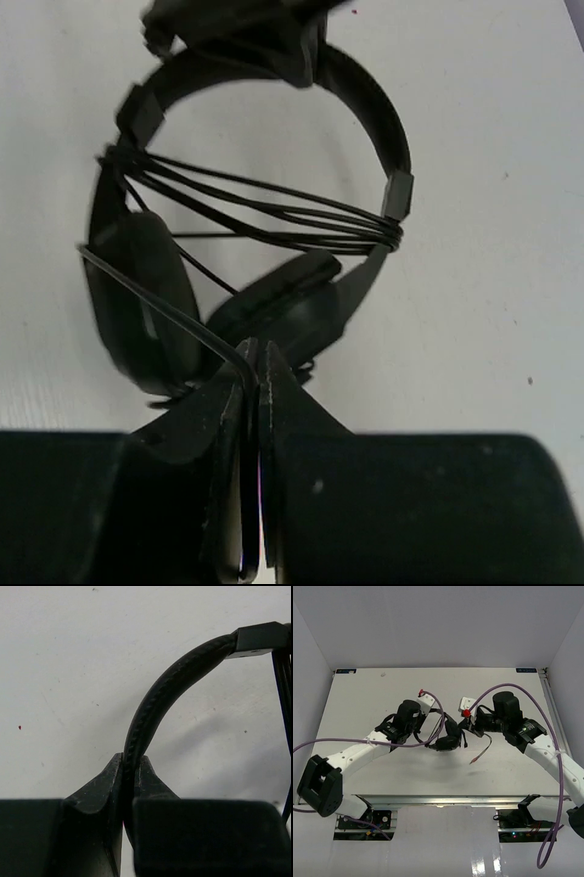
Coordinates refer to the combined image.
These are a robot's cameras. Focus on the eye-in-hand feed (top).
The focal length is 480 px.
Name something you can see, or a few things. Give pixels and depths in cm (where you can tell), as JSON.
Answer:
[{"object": "thin black cable", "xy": [163, 306]}, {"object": "earcups", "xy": [285, 306], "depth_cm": 21.7}]

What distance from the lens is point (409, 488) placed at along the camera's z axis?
0.033 metres

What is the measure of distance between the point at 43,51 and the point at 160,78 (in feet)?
0.774

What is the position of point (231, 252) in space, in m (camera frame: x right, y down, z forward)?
(-0.050, -0.033, 0.395)

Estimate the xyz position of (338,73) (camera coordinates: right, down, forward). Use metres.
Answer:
(0.024, -0.113, 0.248)

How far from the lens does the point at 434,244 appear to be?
451mm

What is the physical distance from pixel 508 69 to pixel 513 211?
17.0 centimetres

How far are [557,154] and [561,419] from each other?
11.04 inches

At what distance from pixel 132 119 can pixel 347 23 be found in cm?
34.2

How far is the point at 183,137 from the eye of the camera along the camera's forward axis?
1.332 feet

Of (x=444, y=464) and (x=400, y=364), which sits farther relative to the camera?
(x=400, y=364)

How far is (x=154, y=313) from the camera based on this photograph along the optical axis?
19.5cm

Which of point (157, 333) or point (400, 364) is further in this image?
point (400, 364)

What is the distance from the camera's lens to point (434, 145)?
478mm

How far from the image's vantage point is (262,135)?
0.427 m

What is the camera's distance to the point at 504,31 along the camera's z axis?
0.541 meters

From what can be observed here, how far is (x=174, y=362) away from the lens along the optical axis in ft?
0.643
